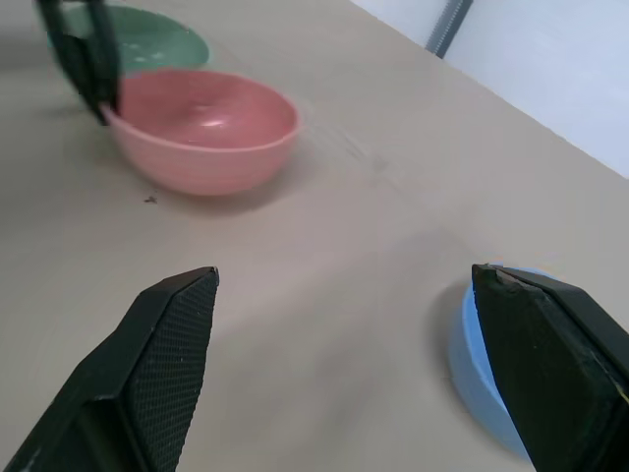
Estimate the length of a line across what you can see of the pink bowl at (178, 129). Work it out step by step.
Real size ≈ 12.6 cm
Endpoints: (109, 122), (293, 143)
Apparent size = √((293 − 109)² + (143 − 122)²) = 185 px
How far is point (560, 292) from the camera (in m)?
0.072
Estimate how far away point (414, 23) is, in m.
0.892
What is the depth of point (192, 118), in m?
0.341
